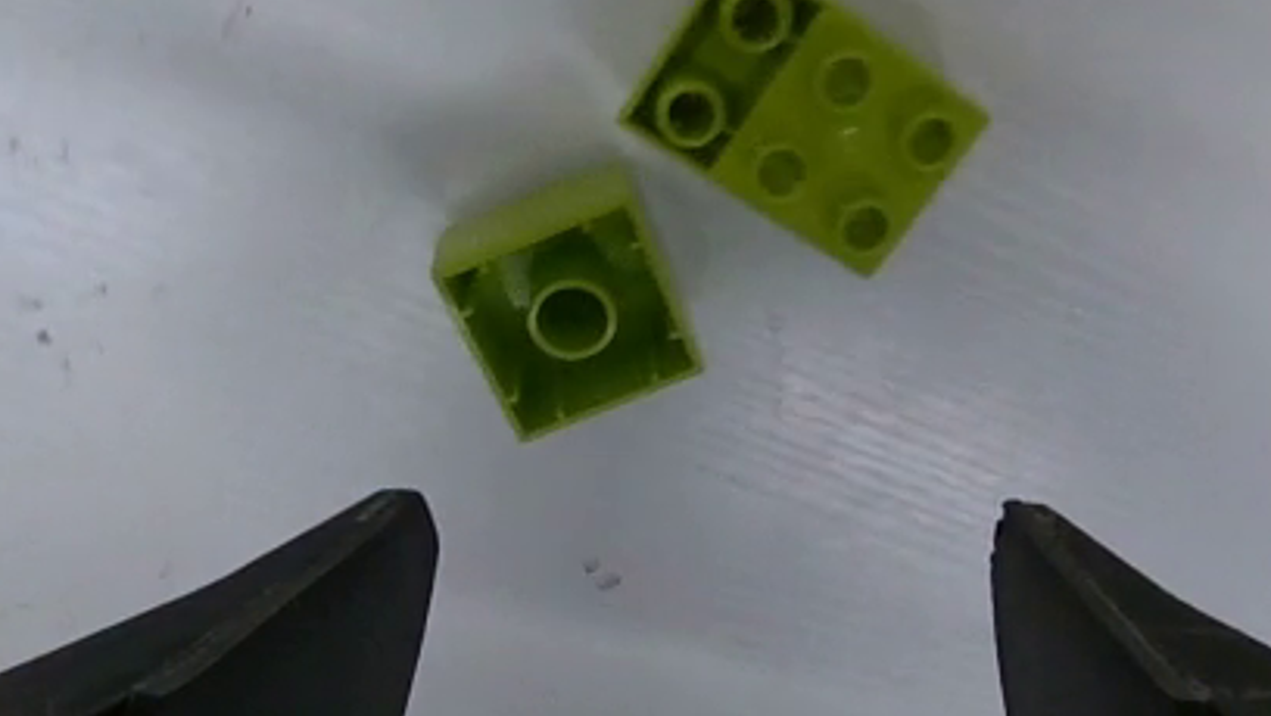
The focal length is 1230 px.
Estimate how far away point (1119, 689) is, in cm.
9.5
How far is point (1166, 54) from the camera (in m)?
0.203
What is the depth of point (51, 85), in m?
0.179
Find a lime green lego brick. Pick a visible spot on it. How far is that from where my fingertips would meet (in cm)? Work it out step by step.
Where the fingertips would meet: at (694, 528), depth ≈ 14.9 cm
Lime green lego brick: at (552, 284), depth ≈ 18.3 cm
Ahead = object depth - fingertip depth = 18.3 - 14.9 = 3.4 cm
Right of the fingertips ≈ -2.3 cm
Down from the fingertips ≈ -3.3 cm
Distance = √(ahead² + right² + down²) = √(3.4² + (-2.3)² + (-3.3)²) = 5.3 cm
